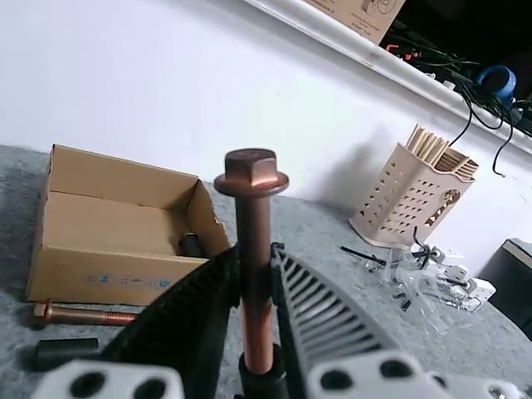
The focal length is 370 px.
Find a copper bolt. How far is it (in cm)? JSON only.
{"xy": [252, 179], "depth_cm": 9.9}
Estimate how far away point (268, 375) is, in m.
0.124
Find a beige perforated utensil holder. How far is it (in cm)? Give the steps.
Position in the image: (412, 194)
Opposite edges: (378, 245), (432, 167)
Size in the image = sqrt((432 - 378)^2 + (245 - 167)^2) = 95 px
True size ≈ 15.3 cm
Depth = focal length * true size / size in the image = 370 * 15.3 / 95 = 59.6 cm
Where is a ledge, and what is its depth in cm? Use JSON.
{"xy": [338, 37], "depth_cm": 48.9}
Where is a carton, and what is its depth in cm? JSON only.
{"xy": [115, 216], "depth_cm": 38.0}
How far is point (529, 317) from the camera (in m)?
0.964
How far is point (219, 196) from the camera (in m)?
0.522
